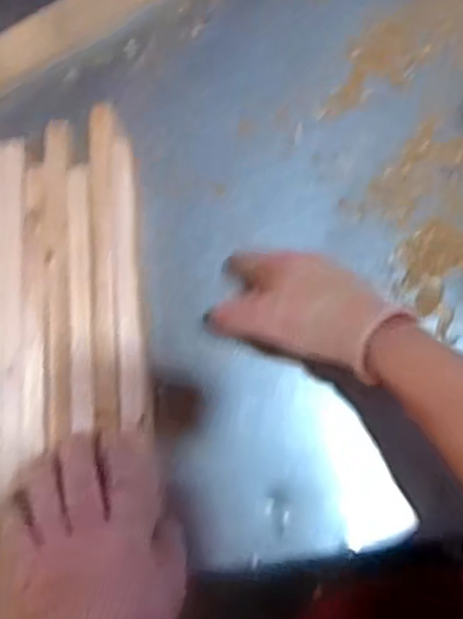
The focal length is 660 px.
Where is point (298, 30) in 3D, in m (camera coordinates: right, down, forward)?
(0.070, -0.289, 0.653)

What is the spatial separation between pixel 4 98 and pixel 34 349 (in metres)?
0.255

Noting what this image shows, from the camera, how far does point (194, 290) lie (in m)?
0.618

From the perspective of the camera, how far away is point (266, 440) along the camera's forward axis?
59.7 centimetres

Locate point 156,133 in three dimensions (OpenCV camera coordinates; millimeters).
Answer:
(-72, -174, 641)

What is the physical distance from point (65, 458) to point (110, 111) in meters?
0.299

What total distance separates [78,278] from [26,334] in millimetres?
61

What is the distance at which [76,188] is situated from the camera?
1.938 feet

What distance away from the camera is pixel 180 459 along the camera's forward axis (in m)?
0.603

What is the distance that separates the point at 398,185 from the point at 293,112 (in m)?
0.127

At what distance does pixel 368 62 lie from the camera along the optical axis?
2.115 ft

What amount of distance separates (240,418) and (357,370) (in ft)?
0.598

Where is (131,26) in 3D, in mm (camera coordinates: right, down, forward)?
(-101, -292, 663)

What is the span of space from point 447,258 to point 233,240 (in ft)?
0.661

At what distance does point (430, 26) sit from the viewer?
646 mm

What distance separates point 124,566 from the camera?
0.500 metres

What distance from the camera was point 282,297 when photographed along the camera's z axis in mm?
472

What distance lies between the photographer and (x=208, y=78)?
2.146ft
